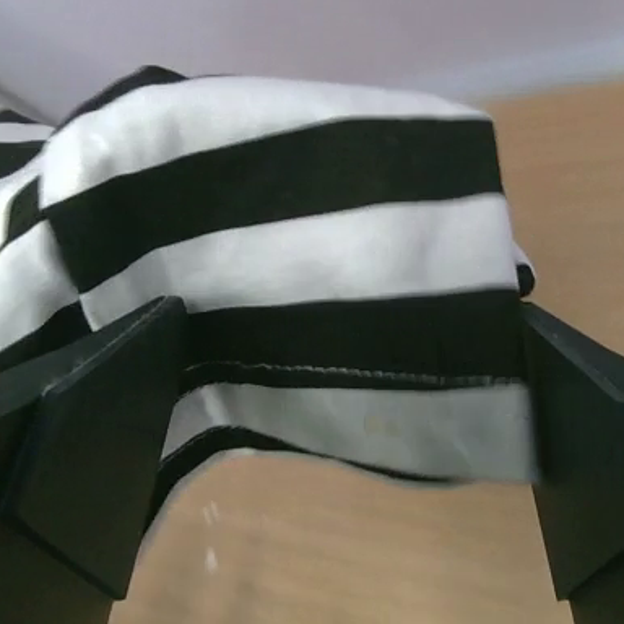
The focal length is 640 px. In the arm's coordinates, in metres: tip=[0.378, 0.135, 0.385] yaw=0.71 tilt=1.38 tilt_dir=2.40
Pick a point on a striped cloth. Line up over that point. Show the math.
Striped cloth: pixel (325, 226)
Spot straight below the gripper: (339, 310)
Offset right in the image ≈ 0.010 m (measured parallel to the ground, though from here the point appears left of the landing spot)
Offset up in the image ≈ 0.009 m
Image right, in the arm's axes = (cos(yaw), sin(yaw)) = (cos(0.71), sin(0.71)) = (0.758, 0.652)
Image up, in the arm's axes = (-sin(yaw), cos(yaw)) = (-0.652, 0.758)
Move = offset right × image right + offset up × image up = 0.010 × (0.758, 0.652) + 0.009 × (-0.652, 0.758) = (0.002, 0.013) m
Goal = tip + move = (0.378, 0.135) + (0.002, 0.013) = (0.380, 0.148) m
Distance to move = √(0.002² + 0.013²) = 0.013 m
Already lined up (within 0.02 m)? 0.013 < 0.02, so yes
